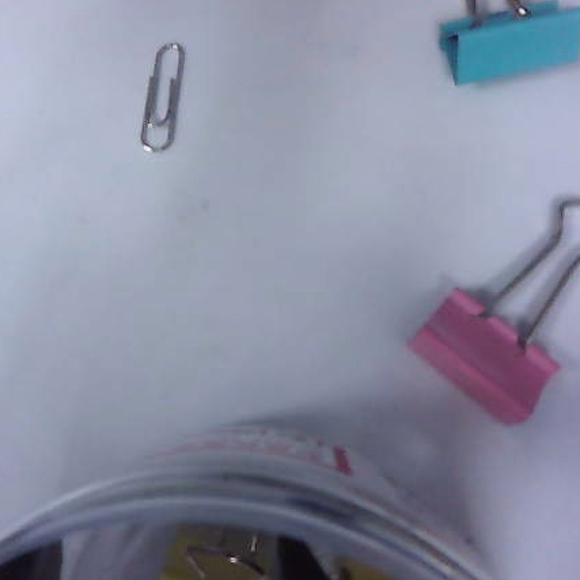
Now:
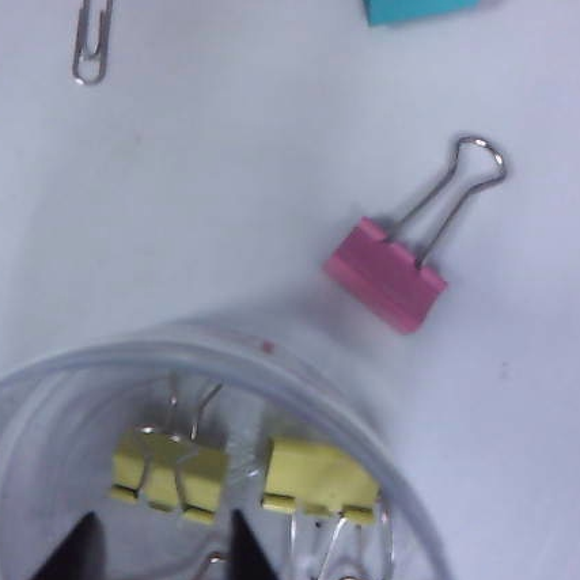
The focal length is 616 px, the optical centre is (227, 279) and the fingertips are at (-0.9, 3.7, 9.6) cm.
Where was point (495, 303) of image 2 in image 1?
out of view
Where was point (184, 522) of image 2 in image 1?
out of view
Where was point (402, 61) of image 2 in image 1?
[494, 122]
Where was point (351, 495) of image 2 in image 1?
out of view
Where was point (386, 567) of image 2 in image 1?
out of view
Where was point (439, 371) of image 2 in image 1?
[552, 470]
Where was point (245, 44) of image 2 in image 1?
[321, 108]
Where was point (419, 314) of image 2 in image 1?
[525, 401]
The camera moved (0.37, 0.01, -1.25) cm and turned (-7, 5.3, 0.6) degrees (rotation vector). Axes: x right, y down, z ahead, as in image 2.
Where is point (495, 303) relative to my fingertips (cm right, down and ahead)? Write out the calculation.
Same point in image 1: out of view, so can't triangulate
Estimated depth ≈ 14.8 cm
Right of the camera = (x - centre x) · depth / focal length = (495 - 227) · 14.8 / 616 = 6.4 cm
Down from the camera = (y - centre y) · depth / focal length = (303 - 279) · 14.8 / 616 = 0.6 cm
From the fingertips = (right, down, depth) - fingertips = (6.4, 0.6, 14.8) - (-0.9, 3.7, 9.6) = (7.3, -3.1, 5.2) cm
Would closing now pinch that exact spot? no
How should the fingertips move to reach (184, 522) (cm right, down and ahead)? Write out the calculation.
Same point in image 1: out of view, so can't triangulate
Estimated depth ≈ 15.2 cm
Right of the camera = (x - centre x) · depth / focal length = (184 - 227) · 15.2 / 616 = -1.1 cm
Down from the camera = (y - centre y) · depth / focal length = (522 - 279) · 15.2 / 616 = 6.0 cm
From the fingertips = (right, down, depth) - fingertips = (-1.1, 6.0, 15.2) - (-0.9, 3.7, 9.6) = (-0.2, 2.3, 5.6) cm
Would closing now pinch that exact spot? no
